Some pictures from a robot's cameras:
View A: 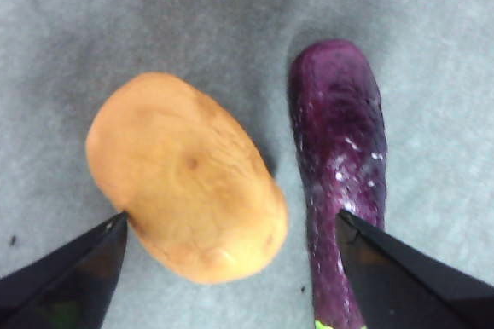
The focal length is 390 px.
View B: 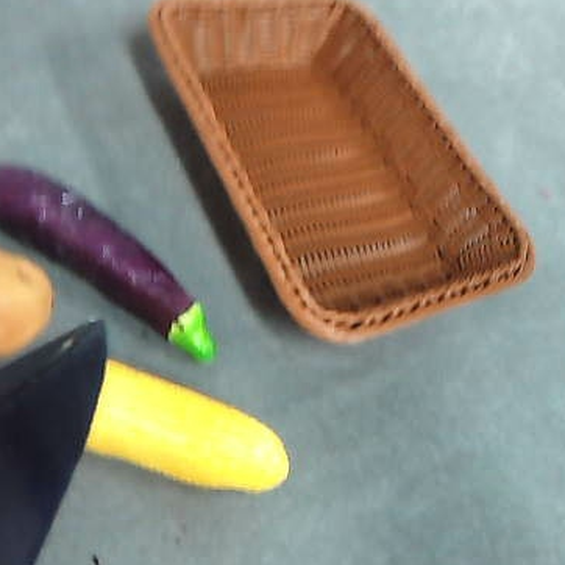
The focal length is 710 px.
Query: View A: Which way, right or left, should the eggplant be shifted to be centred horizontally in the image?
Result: Left.
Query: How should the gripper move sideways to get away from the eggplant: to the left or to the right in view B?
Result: Right.
